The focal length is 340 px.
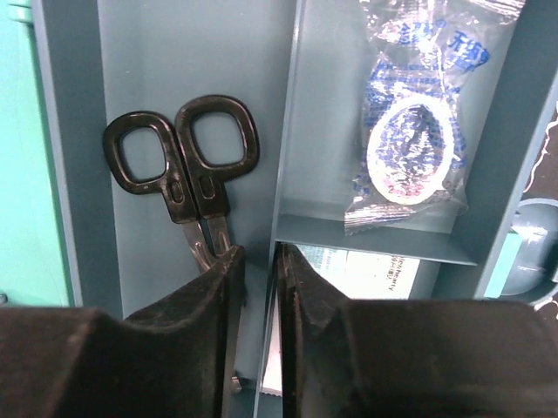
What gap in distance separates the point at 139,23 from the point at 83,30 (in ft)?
0.061

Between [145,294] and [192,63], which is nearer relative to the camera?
[192,63]

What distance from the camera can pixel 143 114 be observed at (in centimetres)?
12.8

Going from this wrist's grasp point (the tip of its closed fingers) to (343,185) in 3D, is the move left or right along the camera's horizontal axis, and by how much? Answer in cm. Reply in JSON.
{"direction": "right", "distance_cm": 3.3}

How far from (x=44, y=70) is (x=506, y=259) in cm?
16.6

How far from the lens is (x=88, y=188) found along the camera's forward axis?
0.129 meters

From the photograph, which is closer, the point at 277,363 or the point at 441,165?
the point at 441,165

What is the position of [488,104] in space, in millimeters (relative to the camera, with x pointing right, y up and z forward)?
(75, 38, 121)

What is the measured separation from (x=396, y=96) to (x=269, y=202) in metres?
0.061

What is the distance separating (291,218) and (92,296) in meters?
0.089

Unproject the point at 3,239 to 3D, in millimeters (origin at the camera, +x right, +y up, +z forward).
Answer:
(-148, -14, 182)

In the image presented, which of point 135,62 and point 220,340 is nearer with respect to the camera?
point 220,340

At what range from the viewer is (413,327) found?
3.3 cm

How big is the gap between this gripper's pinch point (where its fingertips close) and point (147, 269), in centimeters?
5.5

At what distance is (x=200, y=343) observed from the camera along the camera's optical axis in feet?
0.217

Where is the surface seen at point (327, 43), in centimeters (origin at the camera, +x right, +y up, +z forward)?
(1.6, 5.8, 11.7)

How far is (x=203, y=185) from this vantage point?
0.137 metres

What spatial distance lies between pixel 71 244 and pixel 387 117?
122 millimetres

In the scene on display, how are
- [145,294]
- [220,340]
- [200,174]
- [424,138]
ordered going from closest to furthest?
[220,340], [424,138], [200,174], [145,294]

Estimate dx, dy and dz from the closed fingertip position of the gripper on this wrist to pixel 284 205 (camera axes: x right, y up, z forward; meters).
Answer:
(0.010, 0.019, -0.009)

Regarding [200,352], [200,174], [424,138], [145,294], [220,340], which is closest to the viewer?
[200,352]

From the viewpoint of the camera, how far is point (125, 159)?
138mm

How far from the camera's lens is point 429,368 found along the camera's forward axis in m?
0.030

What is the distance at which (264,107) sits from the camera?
0.418ft

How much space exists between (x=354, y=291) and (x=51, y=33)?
0.143 meters

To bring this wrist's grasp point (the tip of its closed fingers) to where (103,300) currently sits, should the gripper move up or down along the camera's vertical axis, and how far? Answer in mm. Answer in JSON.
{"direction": "down", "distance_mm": 22}

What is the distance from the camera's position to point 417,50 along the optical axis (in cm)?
11.0
